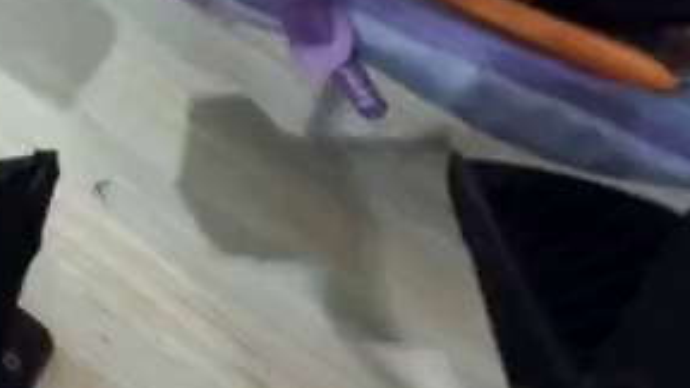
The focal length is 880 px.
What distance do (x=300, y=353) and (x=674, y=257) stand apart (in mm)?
209

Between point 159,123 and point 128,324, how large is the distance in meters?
0.084

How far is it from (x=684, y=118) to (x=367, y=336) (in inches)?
5.59

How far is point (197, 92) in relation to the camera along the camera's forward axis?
320mm

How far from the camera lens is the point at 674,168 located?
0.234 meters

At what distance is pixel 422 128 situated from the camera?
30.6 cm

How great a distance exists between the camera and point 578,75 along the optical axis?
229 mm

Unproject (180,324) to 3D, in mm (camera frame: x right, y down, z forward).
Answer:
(-64, 51, 344)

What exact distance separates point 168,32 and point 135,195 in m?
0.065

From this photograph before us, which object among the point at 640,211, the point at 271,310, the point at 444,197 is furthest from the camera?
the point at 271,310

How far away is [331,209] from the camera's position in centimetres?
32.0

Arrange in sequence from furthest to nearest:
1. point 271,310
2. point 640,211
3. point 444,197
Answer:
point 271,310
point 444,197
point 640,211

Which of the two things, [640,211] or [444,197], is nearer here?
[640,211]

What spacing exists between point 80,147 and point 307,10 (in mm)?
161

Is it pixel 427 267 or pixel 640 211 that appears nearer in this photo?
pixel 640 211

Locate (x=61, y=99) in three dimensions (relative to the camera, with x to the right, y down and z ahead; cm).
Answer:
(-11.1, -3.7, 33.2)

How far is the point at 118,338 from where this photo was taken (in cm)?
35.2

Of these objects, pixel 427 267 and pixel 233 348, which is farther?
pixel 233 348

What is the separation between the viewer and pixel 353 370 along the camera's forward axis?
0.333 meters

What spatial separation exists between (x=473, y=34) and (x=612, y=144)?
0.155ft

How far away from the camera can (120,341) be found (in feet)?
1.154

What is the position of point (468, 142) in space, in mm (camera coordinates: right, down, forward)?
(41, -18, 304)

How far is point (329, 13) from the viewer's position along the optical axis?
0.682 feet
